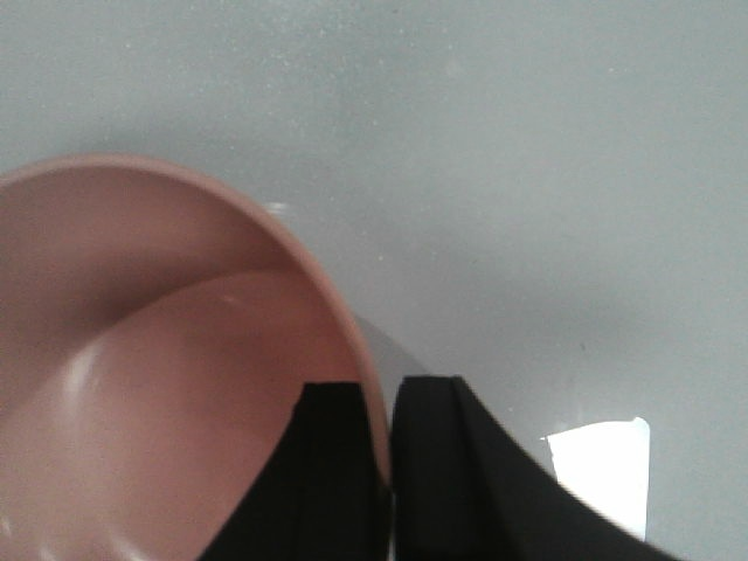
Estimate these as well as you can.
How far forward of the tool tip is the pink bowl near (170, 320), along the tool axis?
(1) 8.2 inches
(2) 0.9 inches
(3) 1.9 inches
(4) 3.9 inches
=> (3) 1.9 inches
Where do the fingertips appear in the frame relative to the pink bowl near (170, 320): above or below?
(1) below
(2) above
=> (1) below
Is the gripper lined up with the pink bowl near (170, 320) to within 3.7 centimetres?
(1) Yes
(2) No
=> (2) No
